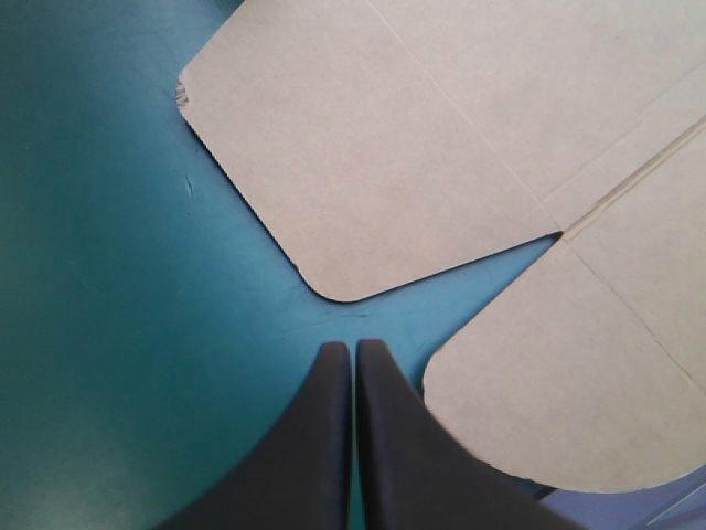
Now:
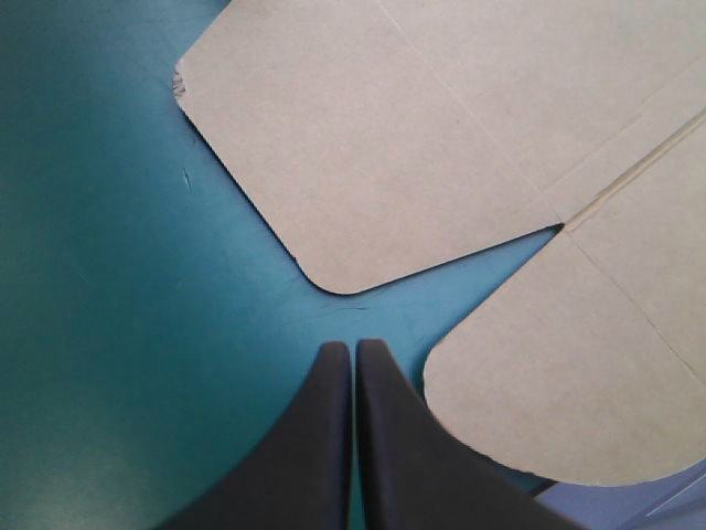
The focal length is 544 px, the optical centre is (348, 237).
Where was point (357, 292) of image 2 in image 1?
[358, 299]
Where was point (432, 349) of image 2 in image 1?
[432, 356]
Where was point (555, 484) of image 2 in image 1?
[555, 490]
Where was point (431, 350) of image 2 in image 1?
[431, 357]
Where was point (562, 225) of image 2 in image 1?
[560, 234]
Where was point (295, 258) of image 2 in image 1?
[296, 266]
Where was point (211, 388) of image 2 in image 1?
[212, 394]
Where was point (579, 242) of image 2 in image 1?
[578, 250]
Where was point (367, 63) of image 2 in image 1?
[368, 73]
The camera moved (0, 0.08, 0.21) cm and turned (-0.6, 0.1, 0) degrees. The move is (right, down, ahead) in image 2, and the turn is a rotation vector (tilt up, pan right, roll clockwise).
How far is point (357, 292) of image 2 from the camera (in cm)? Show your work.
In image 1: (358, 299)
Lens distortion: small
Without the rotation = (358, 299) rotated by (0.6, -0.1, 0) degrees = (357, 293)
Parallax in y = 293 - 292 = 1 px, too small to triangulate
Estimated depth ≈ 21.0 cm
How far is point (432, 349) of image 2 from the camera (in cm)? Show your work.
In image 1: (432, 356)
Lens distortion: small
Without the rotation = (432, 356) rotated by (0.6, -0.1, 0) degrees = (431, 350)
Parallax in x = 431 - 432 = -1 px, too small to triangulate
Estimated depth ≈ 20.5 cm
